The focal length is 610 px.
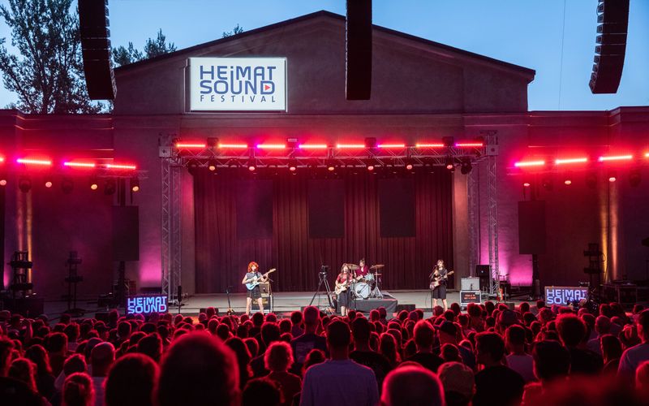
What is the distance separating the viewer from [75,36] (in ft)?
116

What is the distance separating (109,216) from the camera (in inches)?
973

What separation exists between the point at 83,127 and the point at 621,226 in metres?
20.7

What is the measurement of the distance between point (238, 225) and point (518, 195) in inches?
438

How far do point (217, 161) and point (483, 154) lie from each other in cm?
941

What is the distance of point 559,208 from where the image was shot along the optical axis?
2506cm

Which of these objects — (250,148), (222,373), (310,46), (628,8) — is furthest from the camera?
(310,46)

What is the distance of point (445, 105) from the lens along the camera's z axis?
23250mm

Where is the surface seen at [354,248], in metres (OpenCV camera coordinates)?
(1.30, 2.01, 26.69)

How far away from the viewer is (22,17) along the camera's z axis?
35000mm

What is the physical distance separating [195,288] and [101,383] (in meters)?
21.7

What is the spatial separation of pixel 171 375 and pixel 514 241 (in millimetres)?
22417

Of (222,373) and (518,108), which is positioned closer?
(222,373)

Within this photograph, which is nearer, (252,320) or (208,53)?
(252,320)

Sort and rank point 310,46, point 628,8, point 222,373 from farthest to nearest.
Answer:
1. point 310,46
2. point 628,8
3. point 222,373

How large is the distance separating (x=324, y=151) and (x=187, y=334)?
20380mm

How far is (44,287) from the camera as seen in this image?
23.9 meters

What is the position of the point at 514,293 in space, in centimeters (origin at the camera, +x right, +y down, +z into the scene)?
(691, 328, 2208)

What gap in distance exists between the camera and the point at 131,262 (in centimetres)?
2225

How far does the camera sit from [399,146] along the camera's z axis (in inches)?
776

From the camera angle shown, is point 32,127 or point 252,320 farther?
point 32,127

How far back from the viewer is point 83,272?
24266mm

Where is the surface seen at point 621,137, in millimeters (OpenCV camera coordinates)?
(11332, -2489, 23172)
